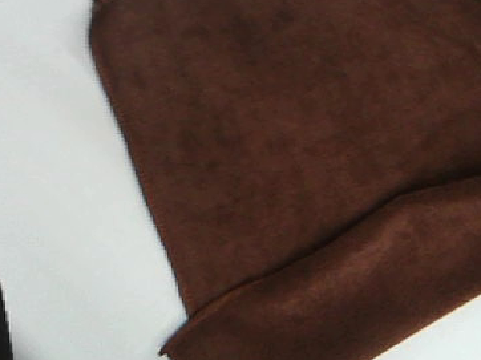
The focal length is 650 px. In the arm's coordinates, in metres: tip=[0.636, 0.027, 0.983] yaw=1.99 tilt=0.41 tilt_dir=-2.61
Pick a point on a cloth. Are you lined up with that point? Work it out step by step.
Cloth: at (389, 93)
Where the gripper would land: (269, 219)
Offset right in the image: about 0.067 m
Offset up in the image: about 0.073 m
Image right, in the arm's axes = (cos(yaw), sin(yaw)) = (cos(1.99), sin(1.99)) = (-0.407, 0.913)
Image up, in the arm's axes = (-sin(yaw), cos(yaw)) = (-0.913, -0.407)
Move = offset right * image right + offset up * image up = 0.067 * (-0.407, 0.913) + 0.073 * (-0.913, -0.407) = (-0.094, 0.031) m
Target = tip + move = (0.636, 0.027) + (-0.094, 0.031) = (0.542, 0.058) m
Distance to move = sqrt((-0.094)^2 + 0.031^2) = 0.099 m
Lined up (within 0.02 m)? 0.099 >= 0.02, so no
